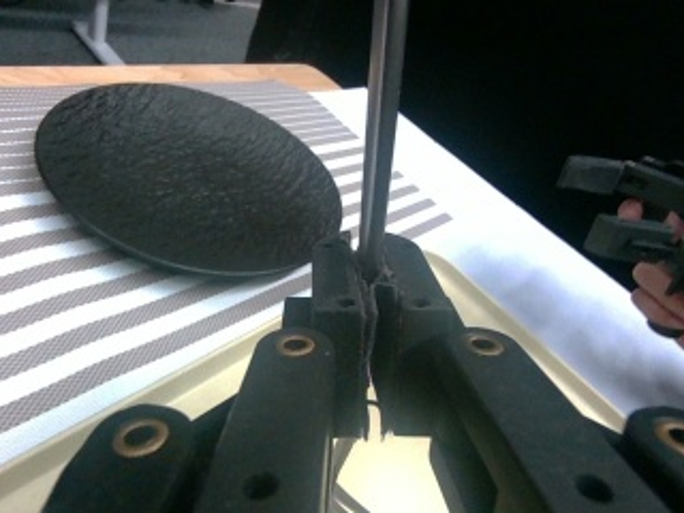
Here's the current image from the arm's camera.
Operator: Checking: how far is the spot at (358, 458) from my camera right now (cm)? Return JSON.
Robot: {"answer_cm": 24}
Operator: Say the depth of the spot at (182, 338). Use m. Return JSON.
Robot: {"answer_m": 0.25}
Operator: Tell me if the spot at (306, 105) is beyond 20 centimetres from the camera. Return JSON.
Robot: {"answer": true}
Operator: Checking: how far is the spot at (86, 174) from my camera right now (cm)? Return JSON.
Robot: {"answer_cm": 28}
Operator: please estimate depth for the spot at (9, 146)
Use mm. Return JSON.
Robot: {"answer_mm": 288}
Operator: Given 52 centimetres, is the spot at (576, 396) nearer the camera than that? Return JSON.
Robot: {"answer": true}
